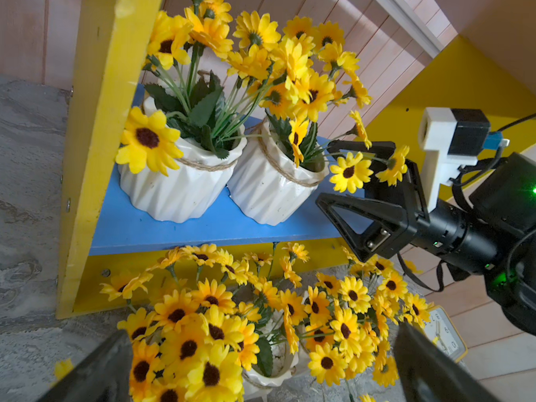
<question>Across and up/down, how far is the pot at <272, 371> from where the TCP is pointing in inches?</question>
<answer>0.4 to the right, then 7.9 down</answer>
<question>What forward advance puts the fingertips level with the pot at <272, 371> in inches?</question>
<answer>4.1</answer>
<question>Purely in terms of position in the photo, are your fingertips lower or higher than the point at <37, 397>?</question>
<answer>higher</answer>
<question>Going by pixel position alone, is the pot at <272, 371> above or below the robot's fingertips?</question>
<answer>below</answer>
